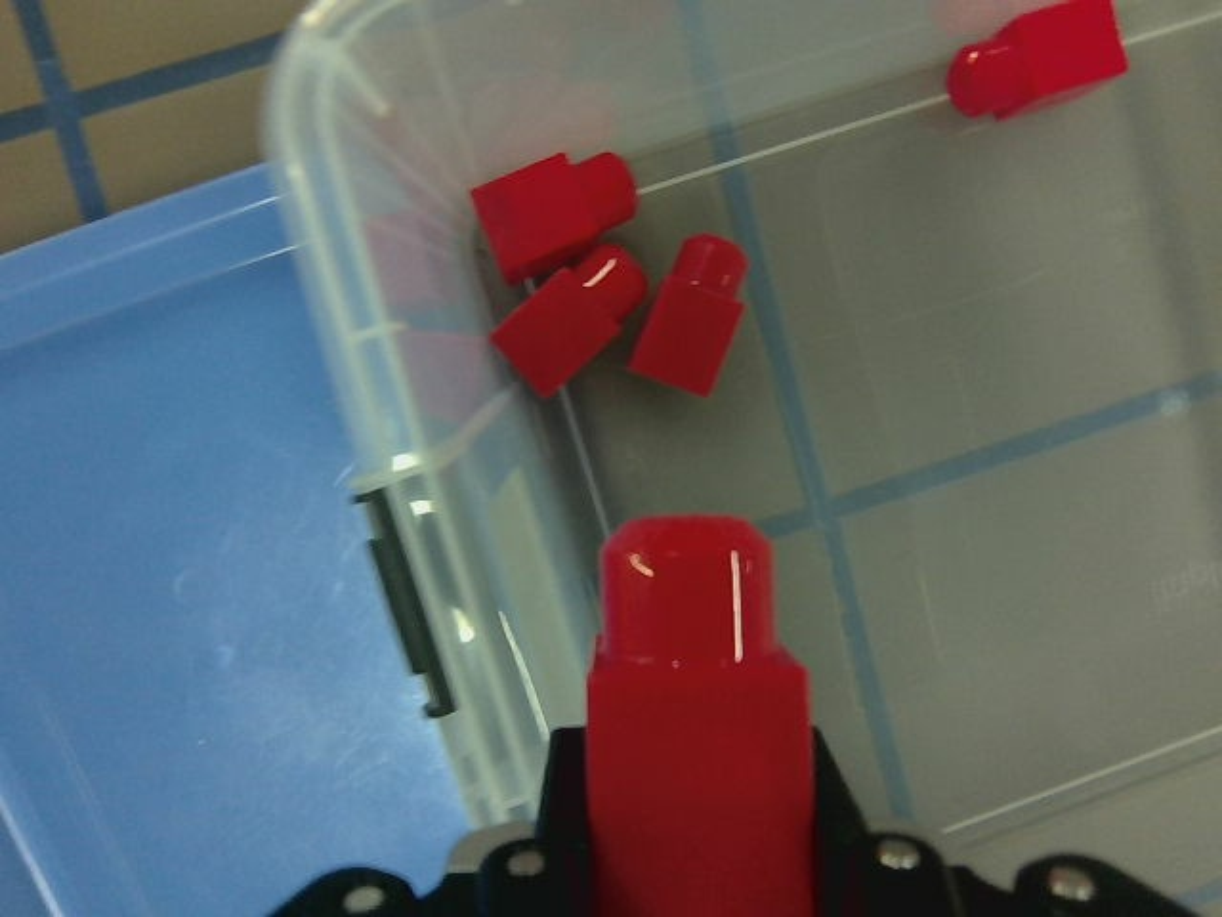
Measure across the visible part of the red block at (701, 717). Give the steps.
Physical size: about 3.1 cm
Endpoints: (589, 717), (808, 717)
Apparent size = 808 - 589 = 219 px
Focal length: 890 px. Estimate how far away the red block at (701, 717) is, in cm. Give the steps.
Distance from the camera = focal length * physical size / apparent size = 890 * 3.1 / 219 = 12.6 cm
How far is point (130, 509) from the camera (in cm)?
34.5
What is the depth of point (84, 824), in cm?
36.0
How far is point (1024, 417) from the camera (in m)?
0.373
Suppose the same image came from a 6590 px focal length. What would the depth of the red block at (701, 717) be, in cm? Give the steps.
Distance from the camera = focal length * physical size / apparent size = 6590 * 3.1 / 219 = 93.3 cm
